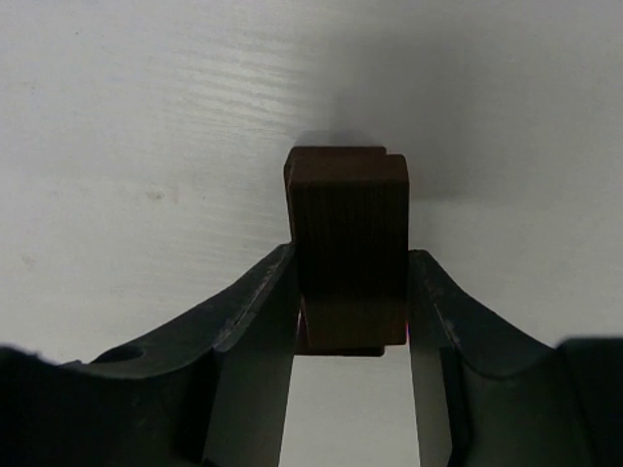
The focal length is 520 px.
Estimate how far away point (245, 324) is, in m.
0.088
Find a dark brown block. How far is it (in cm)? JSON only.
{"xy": [349, 223], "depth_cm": 13.2}
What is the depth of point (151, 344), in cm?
7.9
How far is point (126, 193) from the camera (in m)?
0.170
